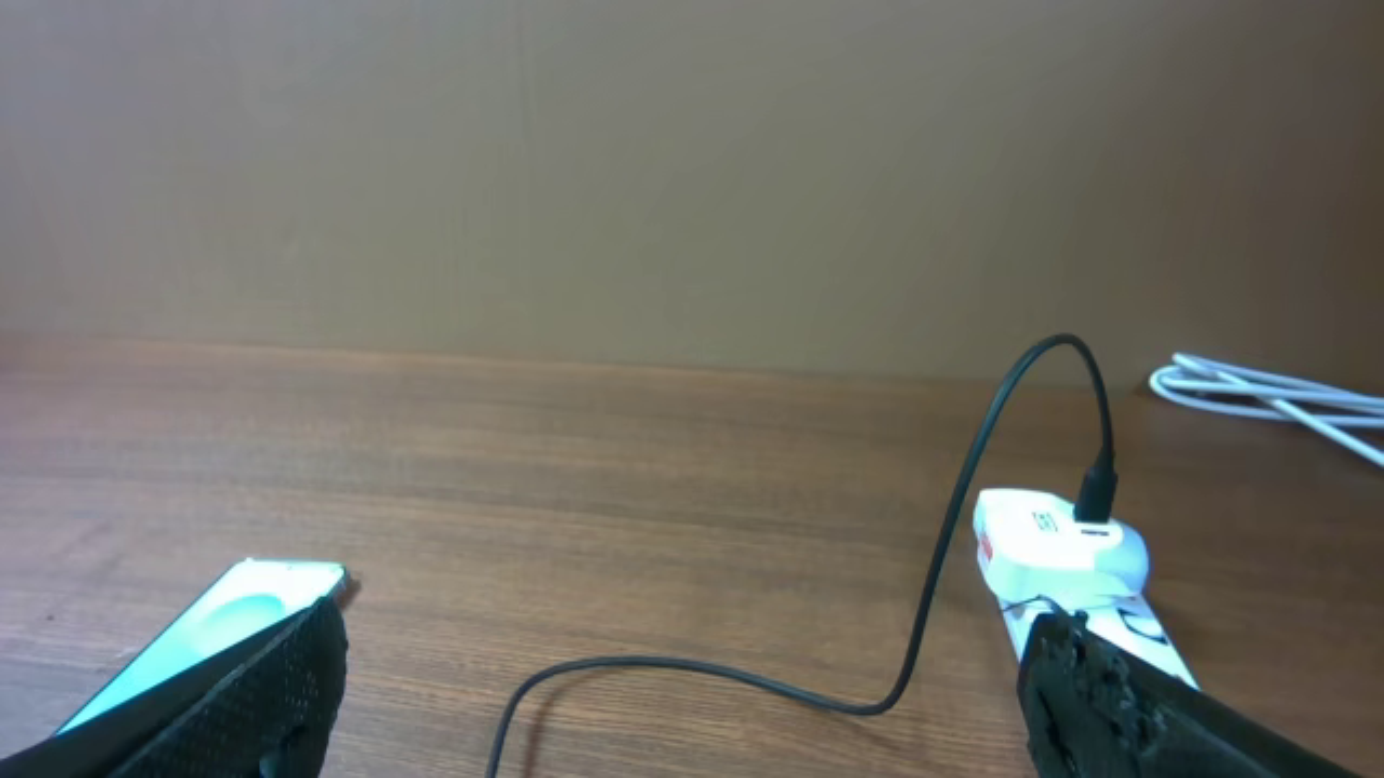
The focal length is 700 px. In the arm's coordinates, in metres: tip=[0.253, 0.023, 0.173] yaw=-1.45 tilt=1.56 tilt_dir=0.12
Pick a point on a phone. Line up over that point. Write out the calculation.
Phone: pixel (262, 591)
Spot straight below the gripper: below the image
Gap right in the image ≈ -0.222 m
Gap up in the image ≈ 0.213 m
Image right, in the arm's axes = (cos(yaw), sin(yaw)) = (cos(-1.45), sin(-1.45)) = (0.121, -0.993)
Image up, in the arm's axes = (-sin(yaw), cos(yaw)) = (0.993, 0.121)
Move = gap right × image right + gap up × image up = -0.222 × (0.121, -0.993) + 0.213 × (0.993, 0.121) = (0.185, 0.246) m
New position = tip + move = (0.253, 0.023) + (0.185, 0.246) = (0.438, 0.269) m
Length of the move = √(0.185² + 0.246²) = 0.308 m
Lined up before moving (within 0.02 m)? 0.308 ≥ 0.02, so no
